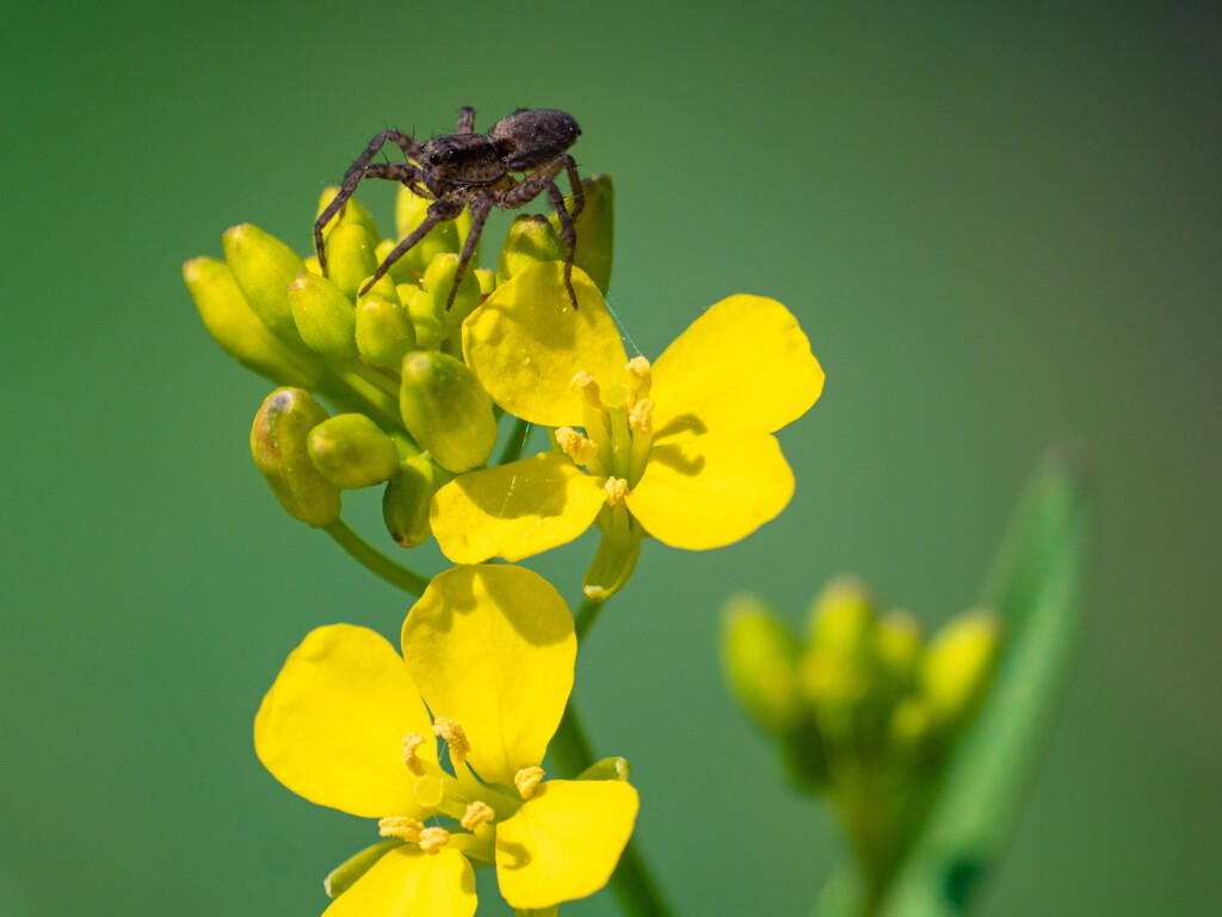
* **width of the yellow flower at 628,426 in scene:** 13 mm
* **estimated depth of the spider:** 53 mm
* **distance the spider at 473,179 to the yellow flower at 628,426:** 11 mm
